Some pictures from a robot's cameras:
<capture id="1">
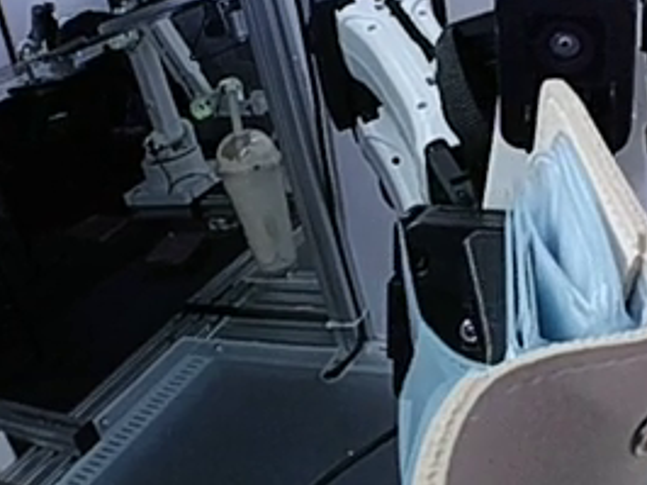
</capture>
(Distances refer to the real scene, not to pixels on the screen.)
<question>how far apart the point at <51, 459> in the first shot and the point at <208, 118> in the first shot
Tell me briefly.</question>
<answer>My estimate is 67.4 cm.</answer>
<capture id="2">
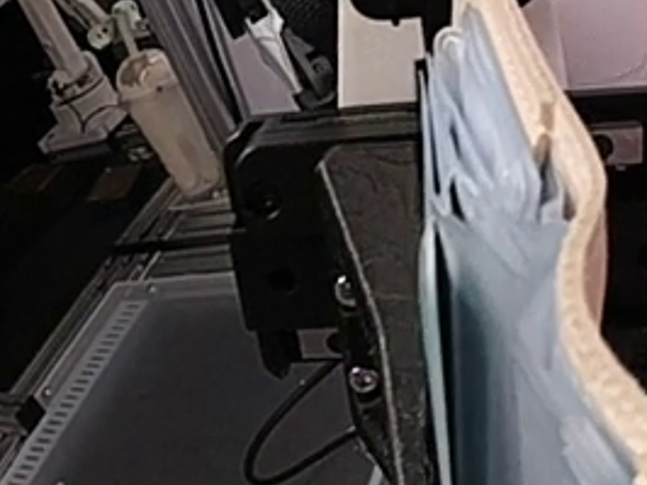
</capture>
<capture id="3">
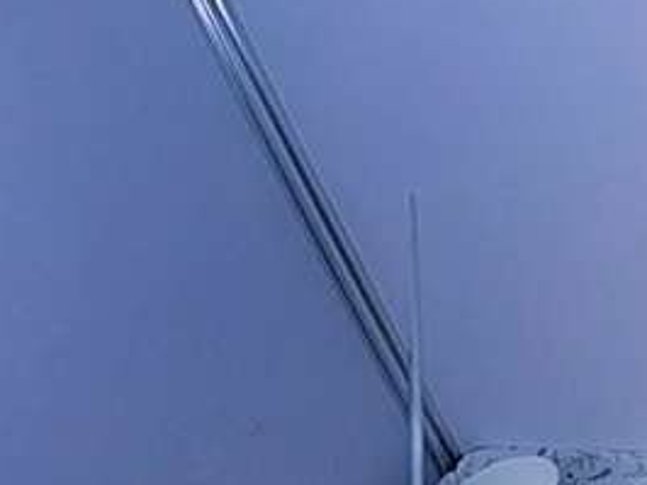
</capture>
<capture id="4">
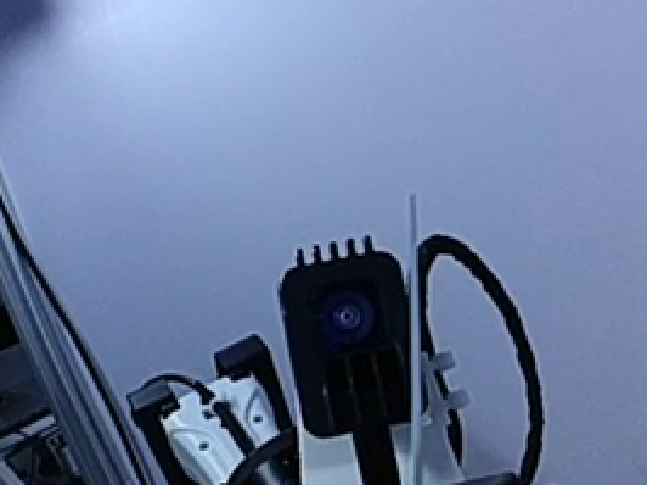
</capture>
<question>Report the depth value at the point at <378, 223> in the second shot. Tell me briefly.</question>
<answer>Its depth is about 14.3 cm.</answer>
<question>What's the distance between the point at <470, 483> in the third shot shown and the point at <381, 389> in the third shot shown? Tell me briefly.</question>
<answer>Just about 23.2 cm.</answer>
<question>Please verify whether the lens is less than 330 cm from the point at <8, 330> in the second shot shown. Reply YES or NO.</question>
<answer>YES</answer>
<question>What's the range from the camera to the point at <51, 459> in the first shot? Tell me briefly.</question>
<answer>83.7 cm or so.</answer>
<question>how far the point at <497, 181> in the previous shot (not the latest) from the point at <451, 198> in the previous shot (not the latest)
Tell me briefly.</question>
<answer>Roughly 6.6 cm in a straight line.</answer>
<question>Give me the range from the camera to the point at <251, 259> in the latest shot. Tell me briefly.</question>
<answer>68.4 cm from the camera.</answer>
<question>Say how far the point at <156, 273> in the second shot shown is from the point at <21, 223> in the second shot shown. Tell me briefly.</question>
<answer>I'd say 268.0 cm.</answer>
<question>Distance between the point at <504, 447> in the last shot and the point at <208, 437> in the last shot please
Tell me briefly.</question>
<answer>Estimated: 28.8 cm.</answer>
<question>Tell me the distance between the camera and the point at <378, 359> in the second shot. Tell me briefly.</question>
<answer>I'd estimate 13.0 cm.</answer>
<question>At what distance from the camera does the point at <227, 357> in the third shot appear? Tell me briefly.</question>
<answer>That's 89.2 cm.</answer>
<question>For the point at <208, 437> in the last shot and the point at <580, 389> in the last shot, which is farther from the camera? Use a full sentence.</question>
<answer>The point at <580, 389> in the last shot is further away.</answer>
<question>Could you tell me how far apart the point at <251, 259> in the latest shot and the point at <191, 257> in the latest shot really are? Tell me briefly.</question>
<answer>~5.5 cm</answer>
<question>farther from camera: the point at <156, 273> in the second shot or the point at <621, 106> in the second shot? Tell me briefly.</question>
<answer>The point at <156, 273> in the second shot, I'd say.</answer>
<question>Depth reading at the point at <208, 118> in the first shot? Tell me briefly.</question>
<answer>134.3 cm.</answer>
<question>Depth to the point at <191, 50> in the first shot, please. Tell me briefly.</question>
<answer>It's roughly 132.6 cm from the lens.</answer>
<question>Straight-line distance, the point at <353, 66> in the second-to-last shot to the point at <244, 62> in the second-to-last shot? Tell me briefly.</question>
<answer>I'd say 15.9 cm.</answer>
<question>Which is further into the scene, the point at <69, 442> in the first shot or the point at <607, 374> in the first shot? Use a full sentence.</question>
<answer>It would be the point at <69, 442> in the first shot.</answer>
